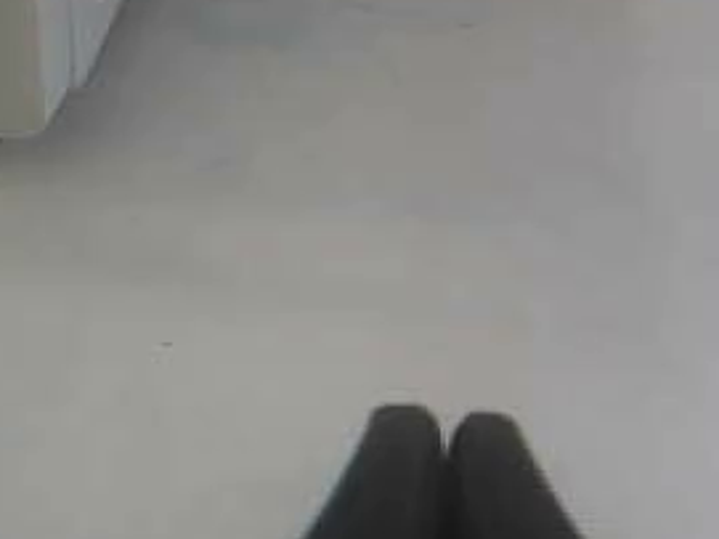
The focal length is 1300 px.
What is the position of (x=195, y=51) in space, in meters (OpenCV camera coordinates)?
(-0.058, -0.077, 0.461)

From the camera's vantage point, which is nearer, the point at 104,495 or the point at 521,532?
the point at 521,532

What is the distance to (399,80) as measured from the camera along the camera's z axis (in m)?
0.45

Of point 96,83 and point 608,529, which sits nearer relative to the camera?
point 608,529

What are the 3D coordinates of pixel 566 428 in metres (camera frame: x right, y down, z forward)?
(0.052, 0.040, 0.331)

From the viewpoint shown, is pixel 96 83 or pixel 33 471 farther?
pixel 96 83

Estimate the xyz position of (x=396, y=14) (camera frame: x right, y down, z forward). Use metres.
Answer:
(0.014, -0.096, 0.489)

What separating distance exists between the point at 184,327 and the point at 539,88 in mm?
170

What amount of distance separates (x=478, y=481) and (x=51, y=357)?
25.3 centimetres

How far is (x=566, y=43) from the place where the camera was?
0.48 metres

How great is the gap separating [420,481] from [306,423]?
0.743 feet

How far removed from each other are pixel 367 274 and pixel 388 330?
0.02 metres

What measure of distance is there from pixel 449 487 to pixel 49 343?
258 mm

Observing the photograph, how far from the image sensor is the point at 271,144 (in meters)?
0.42

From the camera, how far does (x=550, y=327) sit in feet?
1.18

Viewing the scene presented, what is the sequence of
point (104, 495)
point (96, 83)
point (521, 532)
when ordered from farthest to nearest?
1. point (96, 83)
2. point (104, 495)
3. point (521, 532)

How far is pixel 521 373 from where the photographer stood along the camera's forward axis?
346mm

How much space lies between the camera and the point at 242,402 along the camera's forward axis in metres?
0.33

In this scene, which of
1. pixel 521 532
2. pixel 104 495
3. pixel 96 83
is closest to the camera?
pixel 521 532

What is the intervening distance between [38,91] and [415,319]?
0.13m

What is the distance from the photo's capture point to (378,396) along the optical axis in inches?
13.23

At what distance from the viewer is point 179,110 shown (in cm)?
43.1

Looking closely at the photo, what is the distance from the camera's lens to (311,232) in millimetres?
386
